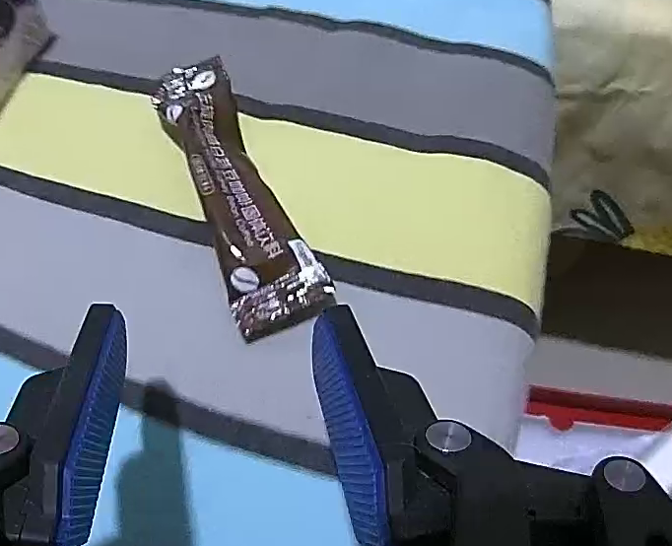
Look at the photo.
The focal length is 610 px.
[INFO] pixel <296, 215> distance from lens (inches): 7.2
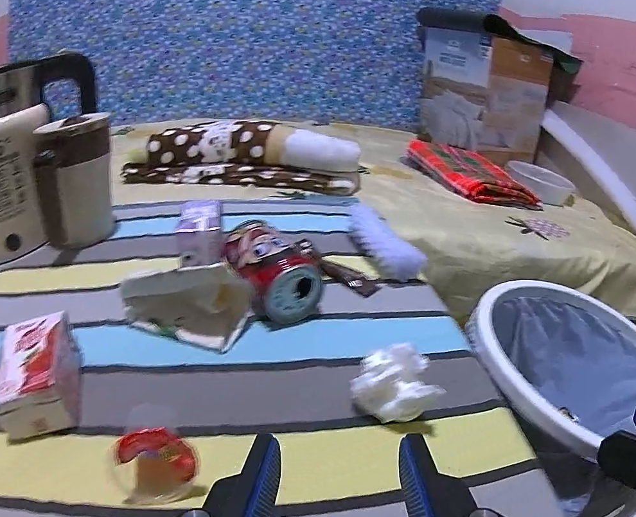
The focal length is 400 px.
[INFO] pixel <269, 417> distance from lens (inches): 8.3
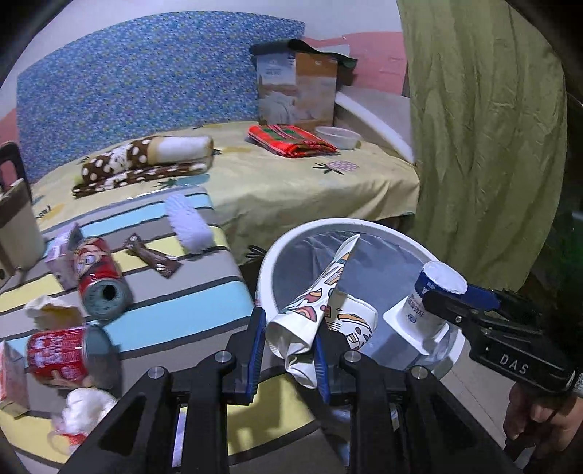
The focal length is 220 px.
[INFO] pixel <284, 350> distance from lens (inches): 4.2
